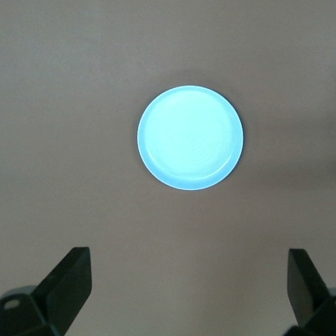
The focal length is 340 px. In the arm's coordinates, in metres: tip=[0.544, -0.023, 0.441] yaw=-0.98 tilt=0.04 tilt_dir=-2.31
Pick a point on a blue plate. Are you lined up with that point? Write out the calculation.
Blue plate: pixel (190, 137)
Where the gripper would land: (202, 145)
Offset right in the image ≈ -0.022 m
Offset up in the image ≈ 0.014 m
Image right, in the arm's axes = (cos(yaw), sin(yaw)) = (cos(-0.98), sin(-0.98)) = (0.557, -0.830)
Image up, in the arm's axes = (-sin(yaw), cos(yaw)) = (0.830, 0.557)
Move = offset right × image right + offset up × image up = -0.022 × (0.557, -0.830) + 0.014 × (0.830, 0.557) = (-0.001, 0.026) m
Target = tip + move = (0.544, -0.023) + (-0.001, 0.026) = (0.543, 0.003) m
Length of the move = √((-0.001)² + 0.026²) = 0.026 m
Lined up (within 0.02 m)? 0.026 ≥ 0.02, so no
